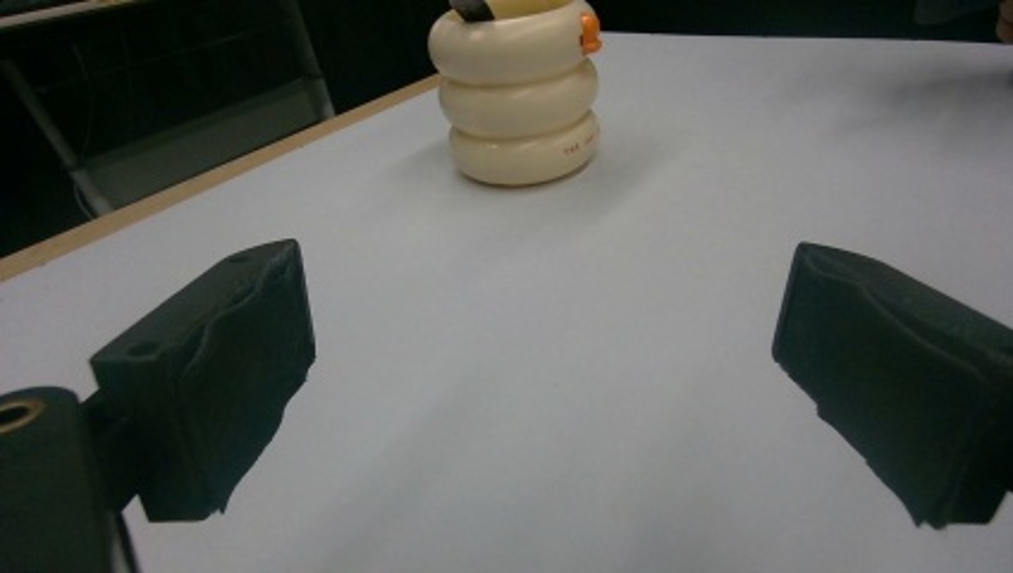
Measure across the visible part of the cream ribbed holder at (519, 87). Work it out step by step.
Actual size ≈ 9.6 cm
Opposite edges: (440, 101), (595, 89)
Size in pixels = √((595 − 440)² + (101 − 89)²) = 155 px
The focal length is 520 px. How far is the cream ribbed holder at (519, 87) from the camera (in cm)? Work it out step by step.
Depth = focal length × actual size / size in pixels = 520 × 9.6 / 155 = 32.2 cm
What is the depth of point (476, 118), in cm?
31.3
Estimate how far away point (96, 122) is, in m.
1.459
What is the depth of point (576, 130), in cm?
32.8
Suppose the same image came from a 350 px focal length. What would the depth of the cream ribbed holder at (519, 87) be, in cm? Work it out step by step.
Depth = focal length × actual size / size in pixels = 350 × 9.6 / 155 = 21.7 cm
